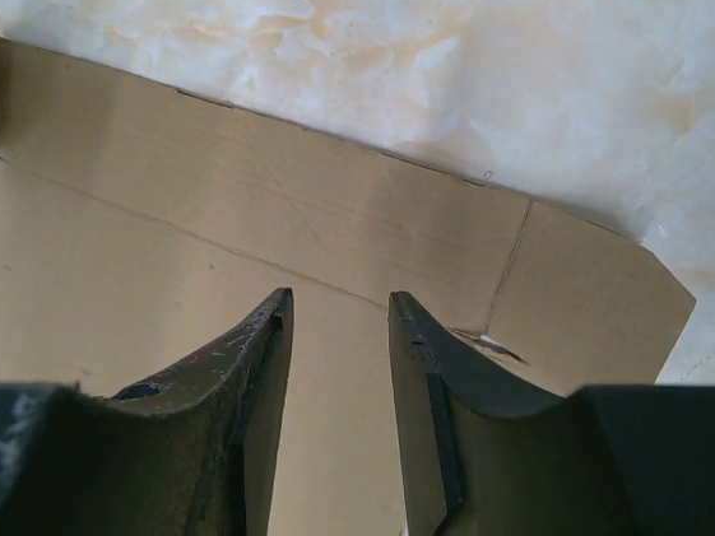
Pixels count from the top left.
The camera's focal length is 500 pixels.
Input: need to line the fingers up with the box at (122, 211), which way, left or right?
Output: It's left for the box at (122, 211).
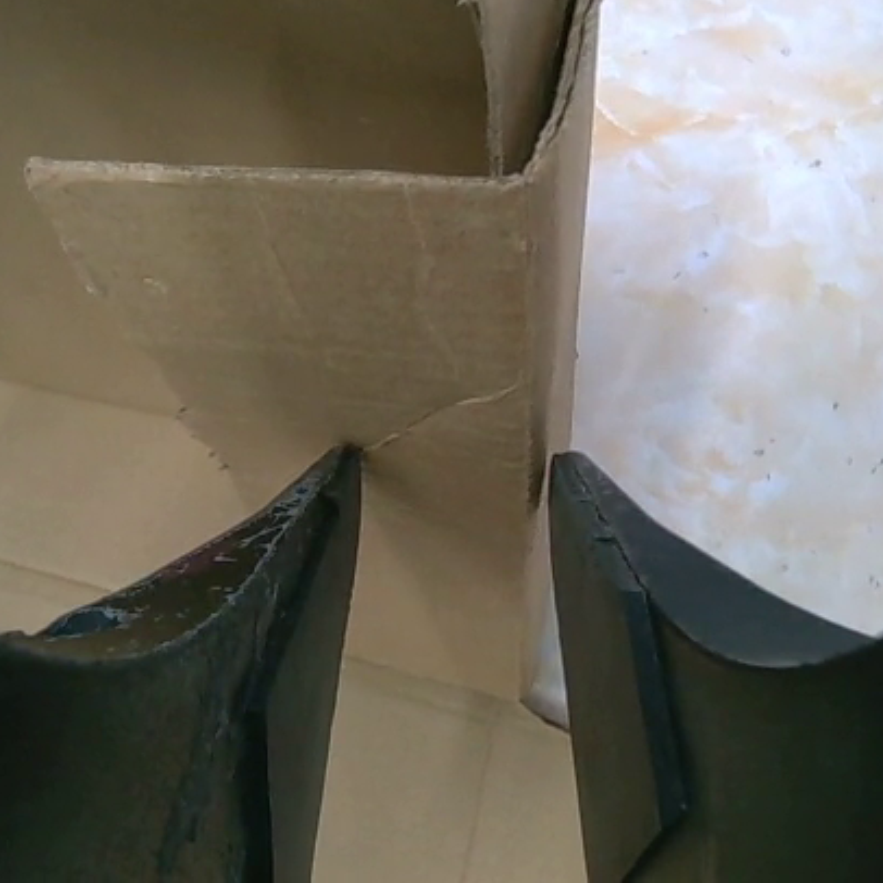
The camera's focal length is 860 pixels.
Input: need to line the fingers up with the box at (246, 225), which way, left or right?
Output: It's left for the box at (246, 225).
